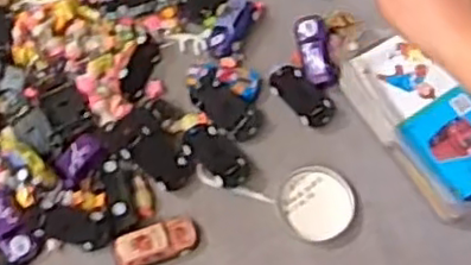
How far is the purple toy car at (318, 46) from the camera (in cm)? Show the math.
Opposite edges: (308, 16), (324, 88)
Real size ≈ 6.6 cm
Size in pixels = √((324 − 308)² + (88 − 16)²) = 74 px
Focal length ≈ 760 px
Depth = focal length × real size ÷ size in pixels = 760 × 6.6 ÷ 74 = 67.8 cm
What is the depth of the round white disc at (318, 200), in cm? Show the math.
Opposite edges: (278, 205), (358, 205)
Real size ≈ 6.6 cm
Size in pixels = 358 − 278 = 80 px
Depth = focal length × real size ÷ size in pixels = 760 × 6.6 ÷ 80 = 62.7 cm
